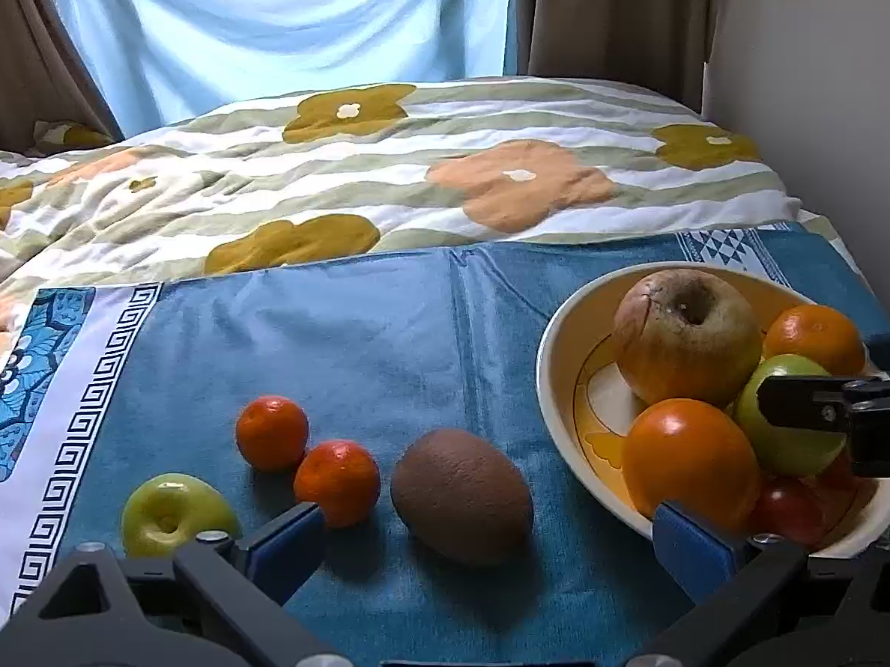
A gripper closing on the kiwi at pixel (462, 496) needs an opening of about 6.3 cm.
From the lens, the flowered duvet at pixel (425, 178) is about 85.1 cm away.
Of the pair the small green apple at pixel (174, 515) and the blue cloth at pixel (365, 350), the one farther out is the blue cloth.
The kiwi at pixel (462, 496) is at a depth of 21.7 cm.
